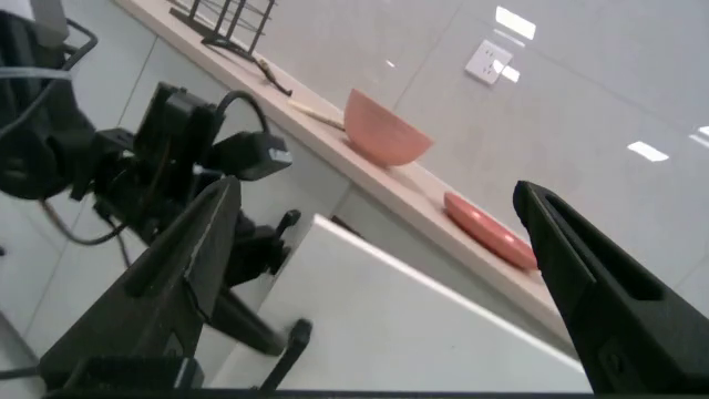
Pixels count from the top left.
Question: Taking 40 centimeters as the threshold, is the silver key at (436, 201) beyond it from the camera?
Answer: I can't find the silver key in this picture.

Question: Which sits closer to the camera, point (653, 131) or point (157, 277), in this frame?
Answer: Point (157, 277) is nearer.

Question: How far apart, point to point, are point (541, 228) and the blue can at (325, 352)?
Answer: I don't see a blue can.

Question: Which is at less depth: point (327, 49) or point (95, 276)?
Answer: Closer: point (95, 276)

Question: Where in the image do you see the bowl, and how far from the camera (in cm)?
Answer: (386, 126), 49.8 centimeters

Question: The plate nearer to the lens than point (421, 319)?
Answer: no

